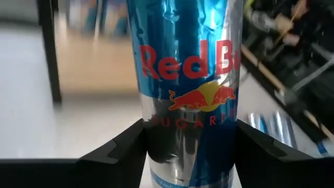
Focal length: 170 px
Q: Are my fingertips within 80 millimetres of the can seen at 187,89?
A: yes
